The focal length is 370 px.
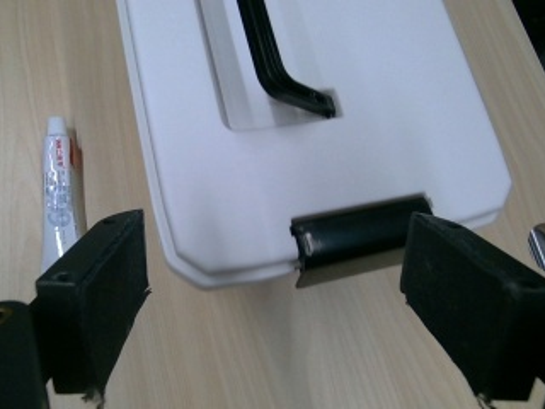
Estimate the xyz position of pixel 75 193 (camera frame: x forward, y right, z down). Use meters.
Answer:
(0.271, -0.152, -0.009)

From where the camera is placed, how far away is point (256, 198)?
6.29 inches

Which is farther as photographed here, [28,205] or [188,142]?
[28,205]

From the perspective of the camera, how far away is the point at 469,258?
80 millimetres

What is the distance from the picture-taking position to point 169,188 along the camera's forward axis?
15.2cm

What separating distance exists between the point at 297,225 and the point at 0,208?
9.46 inches

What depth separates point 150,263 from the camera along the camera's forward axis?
0.280 meters

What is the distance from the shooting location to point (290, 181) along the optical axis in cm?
16.6

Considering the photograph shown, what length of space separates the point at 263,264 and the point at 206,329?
14.9cm

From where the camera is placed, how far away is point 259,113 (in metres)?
0.174

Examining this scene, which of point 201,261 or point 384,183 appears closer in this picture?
point 201,261

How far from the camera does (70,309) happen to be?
0.062m

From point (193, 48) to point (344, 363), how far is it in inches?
10.06

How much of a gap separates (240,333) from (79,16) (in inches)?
12.18

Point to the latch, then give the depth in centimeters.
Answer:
[361,232], 16.8 centimeters

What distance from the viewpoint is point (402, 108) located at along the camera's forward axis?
0.630ft

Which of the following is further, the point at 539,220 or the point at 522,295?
the point at 539,220

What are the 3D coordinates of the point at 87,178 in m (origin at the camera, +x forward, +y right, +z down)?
(0.284, -0.149, -0.021)
